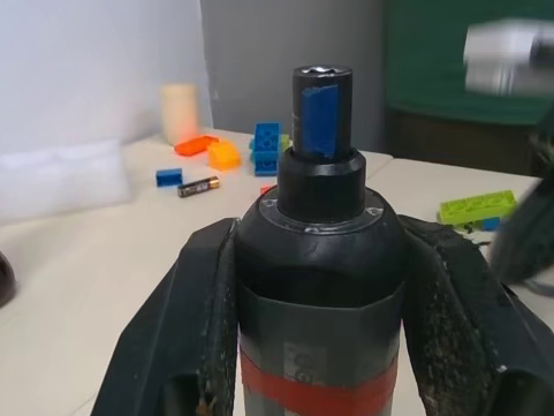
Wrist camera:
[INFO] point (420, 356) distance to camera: 8.0 centimeters
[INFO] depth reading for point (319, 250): 7.6 centimeters
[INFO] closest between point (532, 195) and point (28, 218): Point (532, 195)
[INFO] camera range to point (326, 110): 7.1 centimeters
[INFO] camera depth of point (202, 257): 7.8 centimeters
